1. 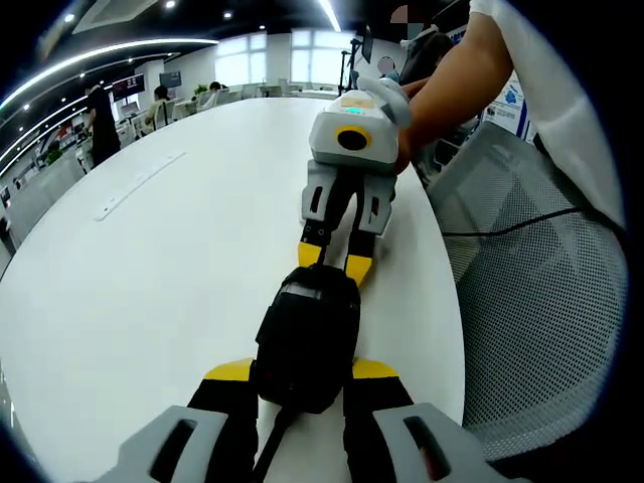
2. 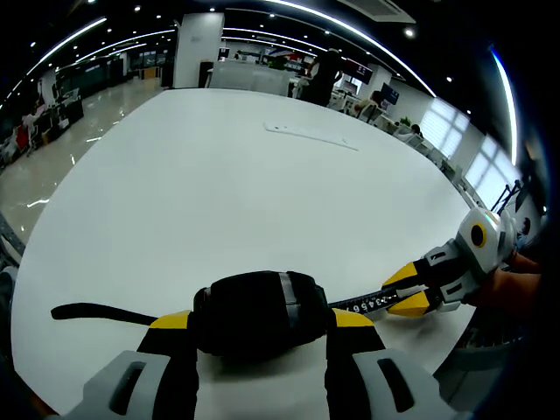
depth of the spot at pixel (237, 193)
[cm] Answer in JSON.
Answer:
{"result_cm": 24.7}
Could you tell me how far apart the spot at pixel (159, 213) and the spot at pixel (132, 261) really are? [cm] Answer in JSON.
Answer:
{"result_cm": 6.9}
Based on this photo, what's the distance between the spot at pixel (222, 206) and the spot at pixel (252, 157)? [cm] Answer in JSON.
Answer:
{"result_cm": 13.7}
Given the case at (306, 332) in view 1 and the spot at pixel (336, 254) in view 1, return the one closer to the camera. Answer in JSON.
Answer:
{"result": "case at (306, 332) in view 1"}
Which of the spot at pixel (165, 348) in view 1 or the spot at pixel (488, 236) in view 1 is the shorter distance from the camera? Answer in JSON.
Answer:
{"result": "spot at pixel (165, 348) in view 1"}
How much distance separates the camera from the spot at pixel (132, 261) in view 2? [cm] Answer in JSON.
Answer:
{"result_cm": 14.9}
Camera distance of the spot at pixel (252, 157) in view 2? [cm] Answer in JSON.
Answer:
{"result_cm": 32.0}
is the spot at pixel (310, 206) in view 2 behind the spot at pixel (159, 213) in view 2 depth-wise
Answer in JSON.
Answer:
{"result": true}
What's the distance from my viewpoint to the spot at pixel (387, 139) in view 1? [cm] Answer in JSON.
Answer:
{"result_cm": 13.5}
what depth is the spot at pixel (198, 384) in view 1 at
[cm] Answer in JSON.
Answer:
{"result_cm": 12.8}
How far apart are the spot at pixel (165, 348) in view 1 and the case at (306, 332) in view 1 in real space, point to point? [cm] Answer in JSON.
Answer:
{"result_cm": 14.7}
